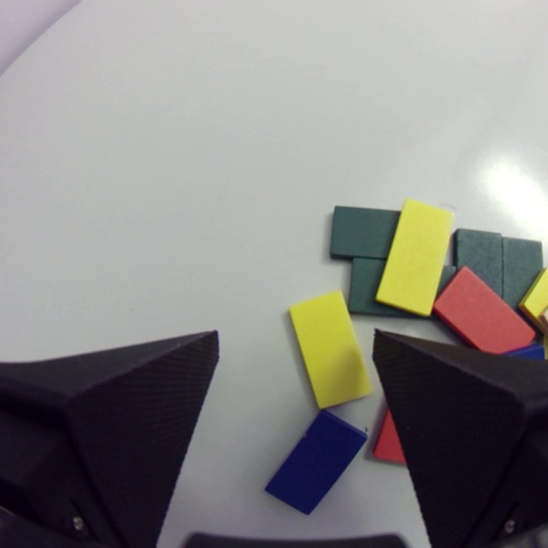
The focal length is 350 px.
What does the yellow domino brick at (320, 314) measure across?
2.1 centimeters.
